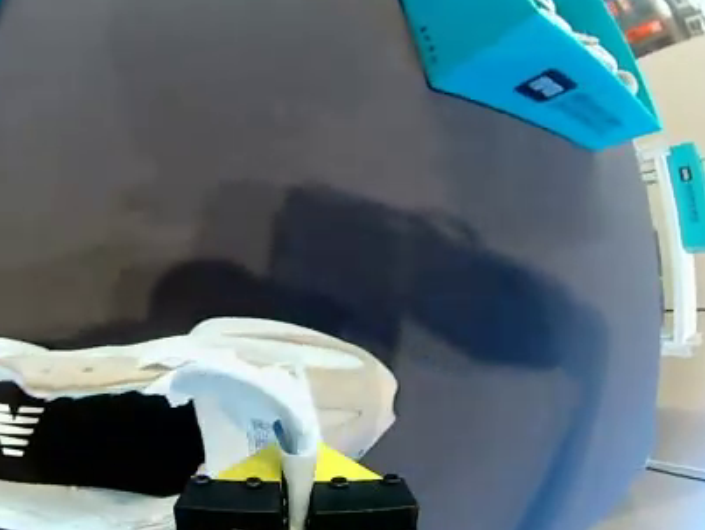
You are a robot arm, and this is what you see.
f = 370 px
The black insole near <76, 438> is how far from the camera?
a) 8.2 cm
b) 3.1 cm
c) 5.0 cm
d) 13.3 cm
d) 13.3 cm
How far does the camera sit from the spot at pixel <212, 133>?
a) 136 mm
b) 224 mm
b) 224 mm
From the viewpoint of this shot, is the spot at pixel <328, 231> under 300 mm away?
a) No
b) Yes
b) Yes
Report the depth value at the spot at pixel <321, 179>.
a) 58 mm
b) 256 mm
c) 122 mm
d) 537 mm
b) 256 mm
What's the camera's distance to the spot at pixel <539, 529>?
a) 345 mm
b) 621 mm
a) 345 mm
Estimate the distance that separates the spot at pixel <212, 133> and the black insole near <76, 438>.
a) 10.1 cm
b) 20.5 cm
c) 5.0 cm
b) 20.5 cm
